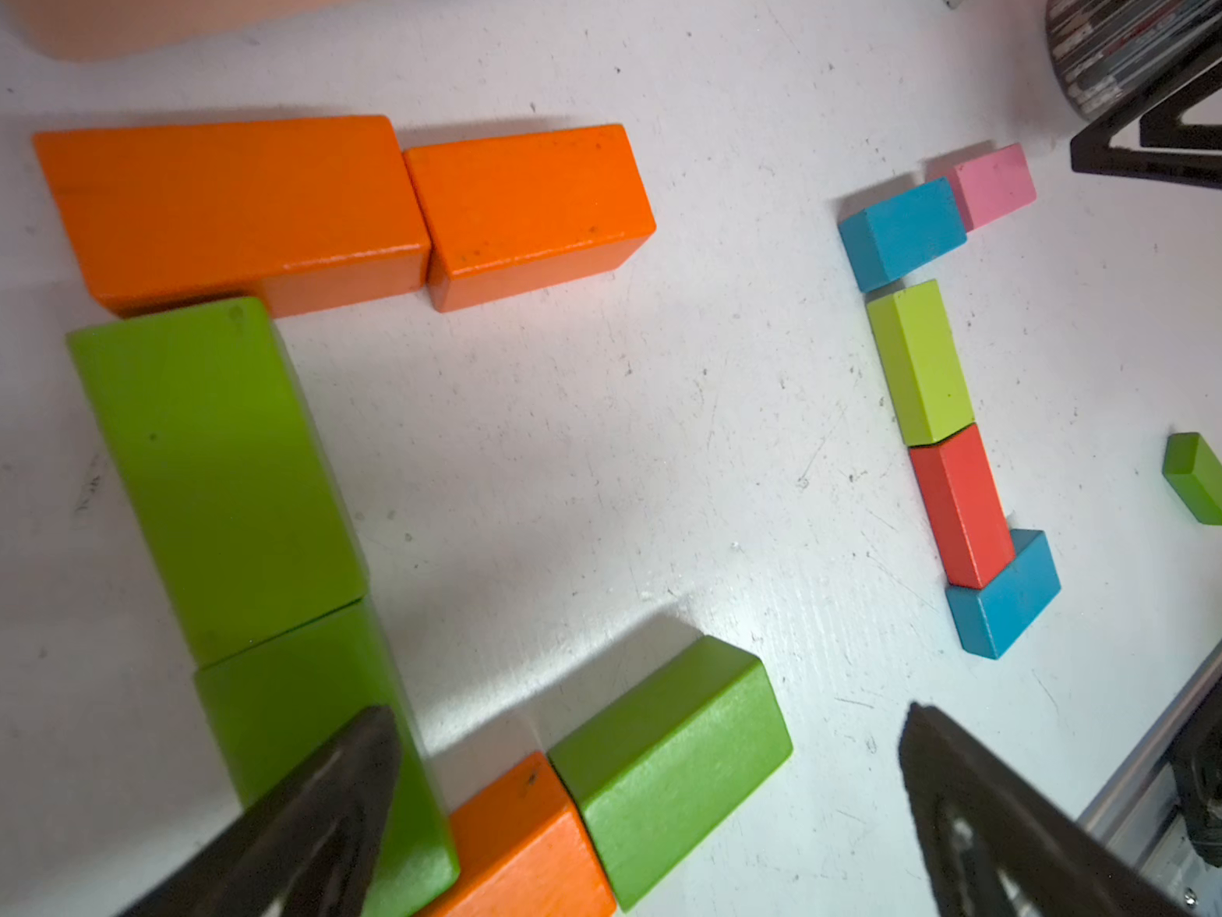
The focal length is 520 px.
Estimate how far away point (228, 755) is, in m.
0.094
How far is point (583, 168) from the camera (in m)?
0.133
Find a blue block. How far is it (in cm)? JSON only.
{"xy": [997, 610], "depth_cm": 22.1}
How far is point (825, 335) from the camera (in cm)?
20.6
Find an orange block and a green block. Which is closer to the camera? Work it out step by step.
Orange block: pixel (274, 210), depth ≈ 10.3 cm
Green block: pixel (665, 762), depth ≈ 13.1 cm
Compare the depths: 10.3 < 13.1
Closer to the camera: orange block
